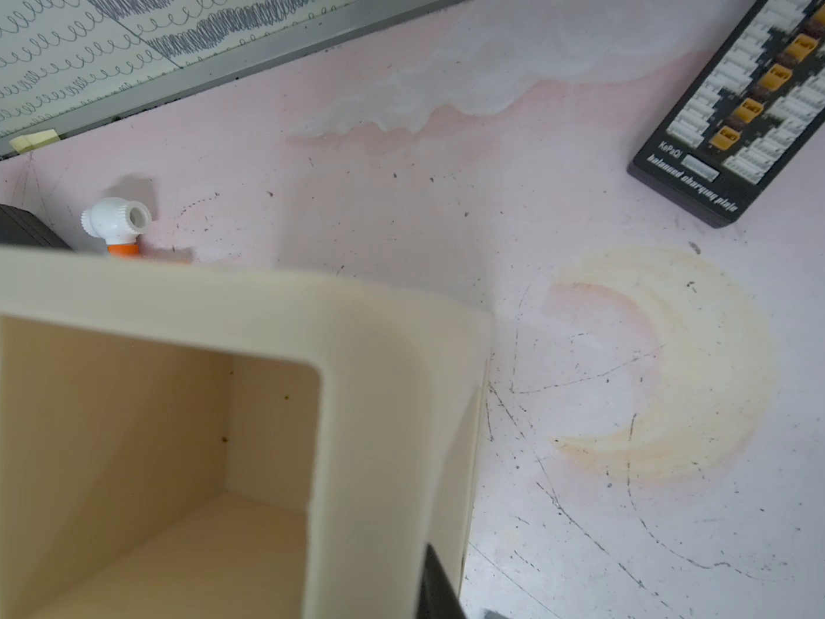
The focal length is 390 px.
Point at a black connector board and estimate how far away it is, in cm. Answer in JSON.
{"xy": [779, 104], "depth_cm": 22.3}
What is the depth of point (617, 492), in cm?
27.8
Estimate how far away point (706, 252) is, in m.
0.252
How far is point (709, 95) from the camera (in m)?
0.233
